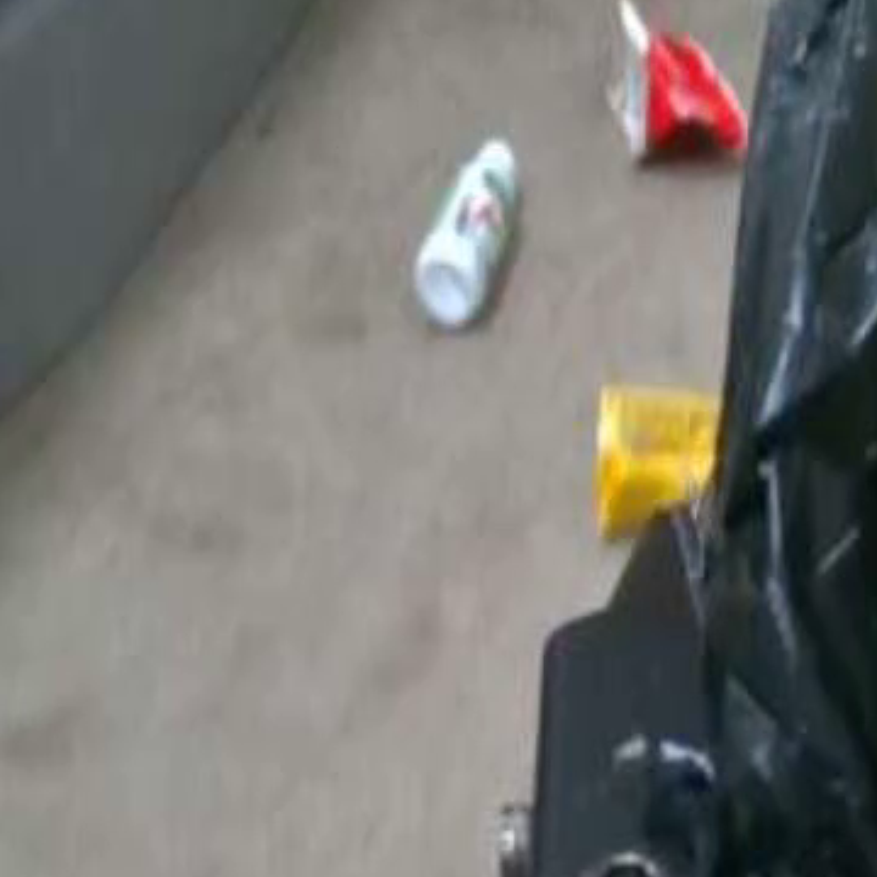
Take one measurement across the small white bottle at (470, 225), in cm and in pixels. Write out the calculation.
Actual size ~ 13.5 cm
Edges: (436, 325), (501, 139)
Size in the image = sqrt((501 - 436)**2 + (325 - 139)**2) = 197 px
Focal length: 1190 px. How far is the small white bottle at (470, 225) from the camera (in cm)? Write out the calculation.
Depth = focal length * actual size / size in the image = 1190 * 13.5 / 197 = 81.5 cm
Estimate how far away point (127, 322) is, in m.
0.835
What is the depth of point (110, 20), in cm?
78.8
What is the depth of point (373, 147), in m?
0.953
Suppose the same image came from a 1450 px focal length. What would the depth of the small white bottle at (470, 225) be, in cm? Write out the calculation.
Depth = focal length * actual size / size in the image = 1450 * 13.5 / 197 = 99.4 cm
